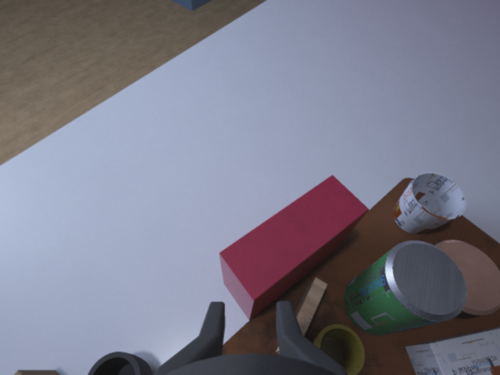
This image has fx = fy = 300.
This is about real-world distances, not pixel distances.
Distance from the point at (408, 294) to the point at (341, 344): 0.120 meters
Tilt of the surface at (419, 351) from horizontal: 90 degrees
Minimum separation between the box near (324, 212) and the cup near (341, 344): 0.054 meters
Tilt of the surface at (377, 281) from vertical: 0 degrees
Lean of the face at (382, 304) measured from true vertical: 0 degrees
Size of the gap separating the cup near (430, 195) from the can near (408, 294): 0.075 meters
